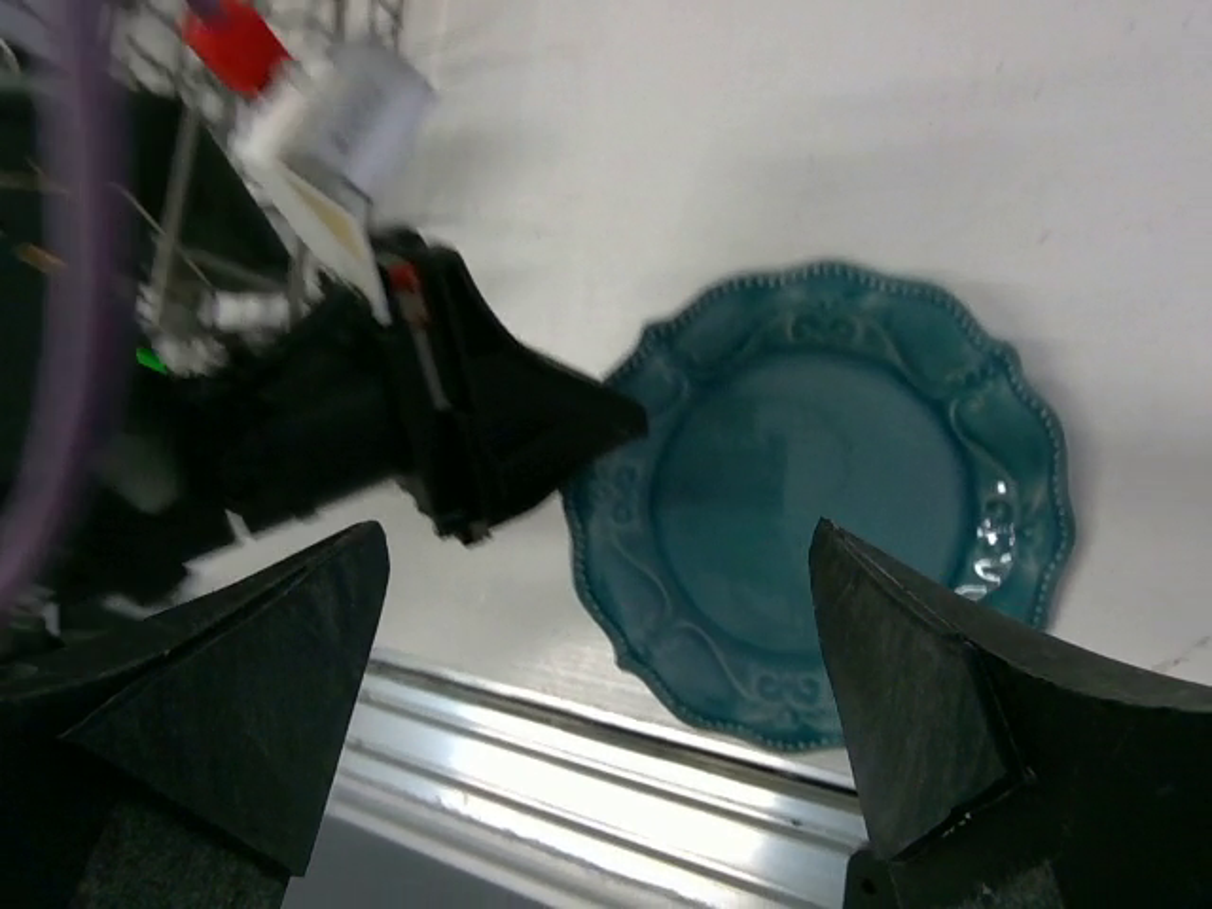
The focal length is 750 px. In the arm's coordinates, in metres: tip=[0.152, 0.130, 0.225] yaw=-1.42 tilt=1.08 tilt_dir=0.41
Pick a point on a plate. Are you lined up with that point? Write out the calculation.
Plate: pixel (836, 493)
Spot straight below the gripper: (825, 553)
Offset right in the picture ≈ 0.010 m
Offset up in the picture ≈ 0.027 m
Picture right, in the arm's axes = (cos(yaw), sin(yaw)) = (cos(-1.42), sin(-1.42)) = (0.150, -0.989)
Picture up, in the arm's axes = (-sin(yaw), cos(yaw)) = (0.989, 0.150)
Move = offset right × picture right + offset up × picture up = 0.010 × (0.150, -0.989) + 0.027 × (0.989, 0.150) = (0.028, -0.006) m
New position = tip + move = (0.152, 0.130) + (0.028, -0.006) = (0.180, 0.124) m
Distance to move = √(0.028² + (-0.006)²) = 0.029 m
Lined up (within 0.02 m)? 0.029 ≥ 0.02, so no
